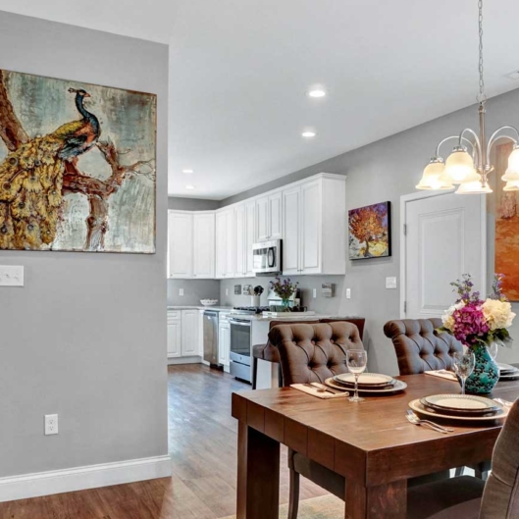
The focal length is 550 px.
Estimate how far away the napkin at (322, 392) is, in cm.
206.1
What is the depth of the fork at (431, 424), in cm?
165.2
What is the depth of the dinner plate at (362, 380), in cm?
218.0
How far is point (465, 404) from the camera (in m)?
1.743
